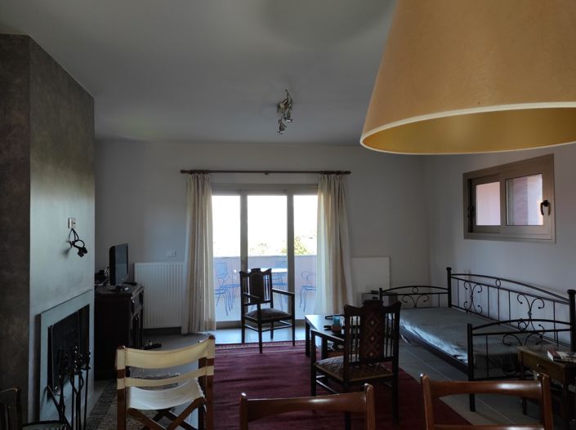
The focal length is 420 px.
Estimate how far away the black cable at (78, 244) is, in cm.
336.9
